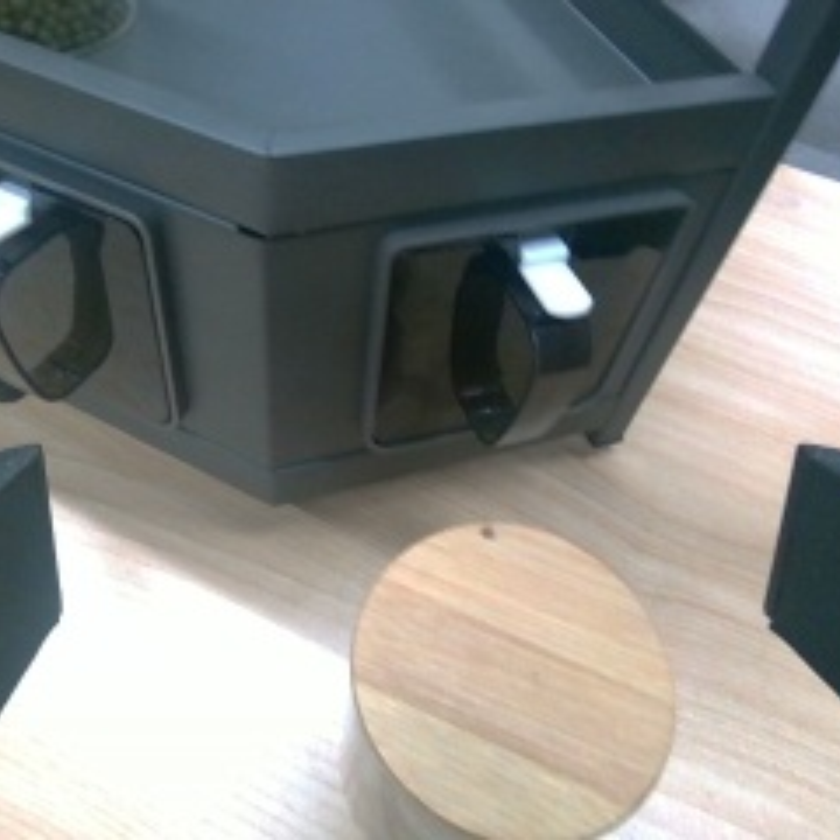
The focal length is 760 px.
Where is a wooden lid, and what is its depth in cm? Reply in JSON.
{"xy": [512, 673], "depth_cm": 14.9}
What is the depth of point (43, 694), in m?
0.220
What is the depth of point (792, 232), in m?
0.363
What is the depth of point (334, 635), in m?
0.234
